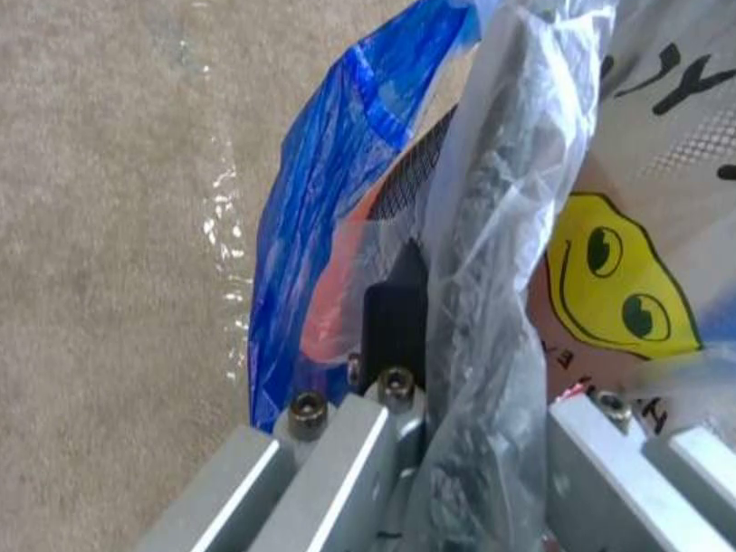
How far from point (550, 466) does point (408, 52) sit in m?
0.149

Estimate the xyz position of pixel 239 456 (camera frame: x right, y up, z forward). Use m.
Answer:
(-0.024, -0.025, 0.083)

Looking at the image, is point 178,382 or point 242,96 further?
point 242,96

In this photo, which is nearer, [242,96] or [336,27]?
[242,96]

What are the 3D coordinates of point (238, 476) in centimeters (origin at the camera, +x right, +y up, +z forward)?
(-2.3, -2.7, 8.0)

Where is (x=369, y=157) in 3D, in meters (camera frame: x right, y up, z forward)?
(0.001, 0.037, 0.185)

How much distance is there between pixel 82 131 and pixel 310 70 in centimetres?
26.4

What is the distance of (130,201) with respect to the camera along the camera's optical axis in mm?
454

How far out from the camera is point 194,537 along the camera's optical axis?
70mm

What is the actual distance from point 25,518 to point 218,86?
1.202 feet

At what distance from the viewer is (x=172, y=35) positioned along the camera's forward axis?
516 mm

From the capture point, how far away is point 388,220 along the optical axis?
0.160 m

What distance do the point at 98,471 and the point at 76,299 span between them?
0.390ft

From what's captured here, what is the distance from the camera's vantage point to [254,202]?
503mm

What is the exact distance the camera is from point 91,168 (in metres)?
0.449

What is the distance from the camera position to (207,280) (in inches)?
18.18

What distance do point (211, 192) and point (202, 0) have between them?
0.636 feet

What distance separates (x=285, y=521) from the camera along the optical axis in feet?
0.232

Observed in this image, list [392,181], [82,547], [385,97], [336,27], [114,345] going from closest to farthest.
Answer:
[392,181] < [385,97] < [82,547] < [114,345] < [336,27]

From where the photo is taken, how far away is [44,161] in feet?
1.431

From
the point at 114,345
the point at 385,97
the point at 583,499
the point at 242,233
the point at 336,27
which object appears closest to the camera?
the point at 583,499

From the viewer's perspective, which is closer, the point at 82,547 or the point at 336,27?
the point at 82,547

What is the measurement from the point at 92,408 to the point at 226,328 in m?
0.125
